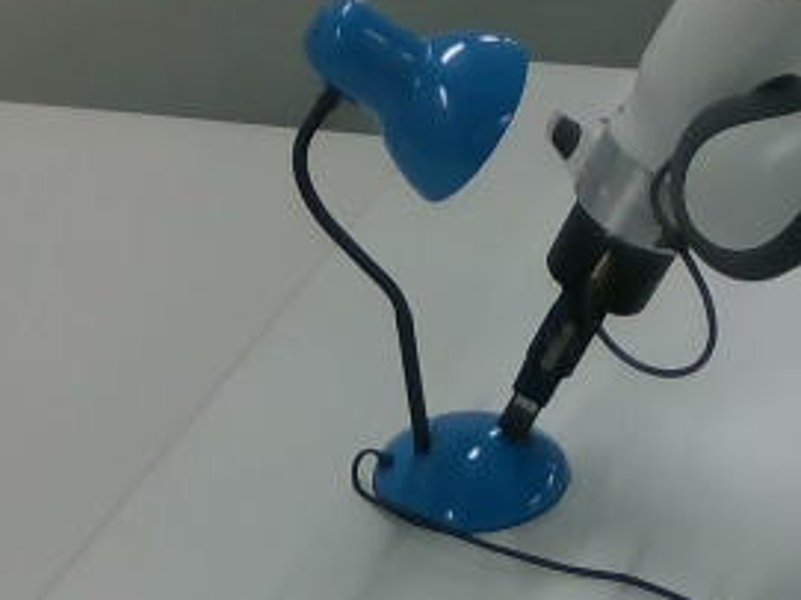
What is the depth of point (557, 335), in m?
1.171
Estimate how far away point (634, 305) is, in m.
1.164
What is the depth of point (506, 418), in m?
1.247
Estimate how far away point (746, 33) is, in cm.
103.8
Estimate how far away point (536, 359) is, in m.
1.164
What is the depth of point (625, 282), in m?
1.147
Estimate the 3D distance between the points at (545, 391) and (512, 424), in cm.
6.3
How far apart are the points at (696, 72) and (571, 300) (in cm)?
17.0
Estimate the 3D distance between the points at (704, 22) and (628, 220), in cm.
12.8
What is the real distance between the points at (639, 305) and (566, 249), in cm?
6.1
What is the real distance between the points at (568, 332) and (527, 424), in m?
0.098
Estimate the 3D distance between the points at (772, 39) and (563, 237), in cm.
18.8
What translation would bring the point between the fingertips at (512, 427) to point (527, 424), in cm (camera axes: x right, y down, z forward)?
0.9, -0.1, -1.4
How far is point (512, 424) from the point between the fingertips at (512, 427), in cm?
1.7
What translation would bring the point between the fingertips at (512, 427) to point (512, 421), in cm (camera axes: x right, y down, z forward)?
-0.1, -0.3, -1.7
